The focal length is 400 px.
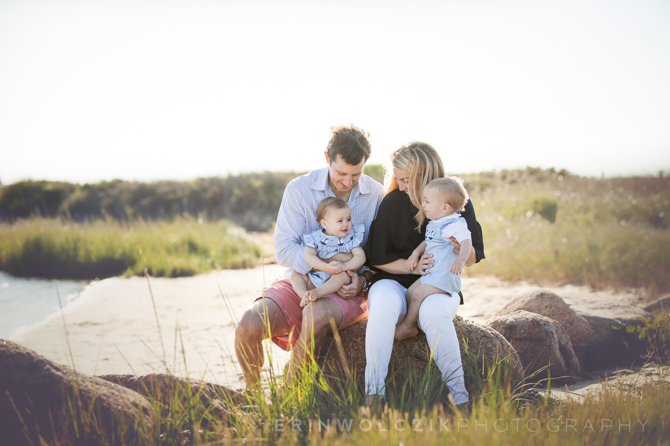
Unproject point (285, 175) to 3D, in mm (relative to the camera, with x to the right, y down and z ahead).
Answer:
(-2773, -2649, 22406)

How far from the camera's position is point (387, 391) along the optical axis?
264 cm

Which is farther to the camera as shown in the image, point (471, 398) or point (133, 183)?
point (133, 183)

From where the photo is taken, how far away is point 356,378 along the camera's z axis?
2.88 m

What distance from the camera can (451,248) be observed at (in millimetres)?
2926

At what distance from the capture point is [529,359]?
348cm

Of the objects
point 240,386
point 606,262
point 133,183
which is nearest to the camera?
point 240,386

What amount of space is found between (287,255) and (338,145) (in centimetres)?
95

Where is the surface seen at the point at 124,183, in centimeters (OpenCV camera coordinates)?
(-1170, -218, 2241)

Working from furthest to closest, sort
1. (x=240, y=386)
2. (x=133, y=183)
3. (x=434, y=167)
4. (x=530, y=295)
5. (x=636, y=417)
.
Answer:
1. (x=133, y=183)
2. (x=530, y=295)
3. (x=240, y=386)
4. (x=434, y=167)
5. (x=636, y=417)

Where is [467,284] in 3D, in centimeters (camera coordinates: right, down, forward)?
(246, 114, 748)

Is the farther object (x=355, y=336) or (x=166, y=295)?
(x=166, y=295)

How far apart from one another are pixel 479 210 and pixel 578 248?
467 centimetres

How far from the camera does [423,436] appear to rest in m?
1.80

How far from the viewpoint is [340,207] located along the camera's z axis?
307cm

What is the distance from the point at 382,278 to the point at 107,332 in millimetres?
4507

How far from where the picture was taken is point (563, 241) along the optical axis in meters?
8.27

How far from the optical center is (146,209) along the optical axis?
20.6 m

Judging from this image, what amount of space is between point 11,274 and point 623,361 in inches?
484

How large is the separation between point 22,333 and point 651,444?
22.7 feet

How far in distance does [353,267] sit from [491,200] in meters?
11.4

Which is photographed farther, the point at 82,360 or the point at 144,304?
the point at 144,304

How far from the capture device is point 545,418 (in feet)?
6.75
